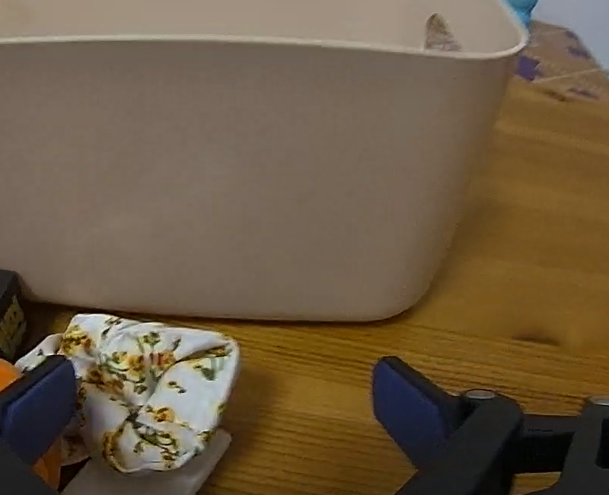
What distance separates the floral cloth located at (151, 384) from the camera? Answer in a sentence. Seen from the camera, the floral cloth located at (151, 384) lies at a depth of 148 mm.
What distance separates the spot at (541, 390) from the camera? Answer in a sentence. Seen from the camera, the spot at (541, 390) lies at a depth of 208 mm.
What distance separates the spot at (433, 0) from the camera? Answer in a sentence. Seen from the camera, the spot at (433, 0) lies at a depth of 256 mm.
